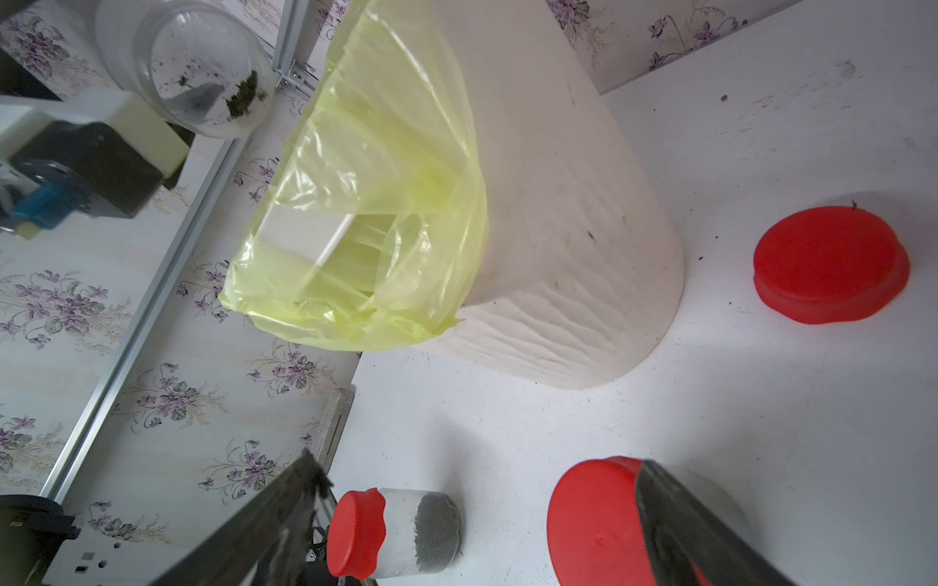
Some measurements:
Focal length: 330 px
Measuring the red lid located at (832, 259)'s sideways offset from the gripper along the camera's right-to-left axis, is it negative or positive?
Negative.
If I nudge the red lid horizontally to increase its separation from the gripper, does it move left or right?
Right.
